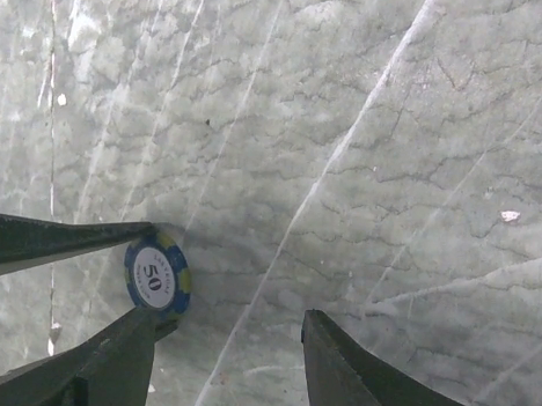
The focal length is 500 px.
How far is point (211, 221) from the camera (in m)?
0.19
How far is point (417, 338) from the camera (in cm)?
14.5
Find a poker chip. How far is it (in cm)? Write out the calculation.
Position in the image: (155, 266)
Edges: (146, 237), (170, 321)
Span in the image = √((170 − 146)² + (321 − 237)²) = 87 px
Real span ≈ 3.7 cm
Depth = focal length × real span ÷ span in the image = 500 × 3.7 ÷ 87 = 21.3 cm
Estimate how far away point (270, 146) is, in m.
0.17
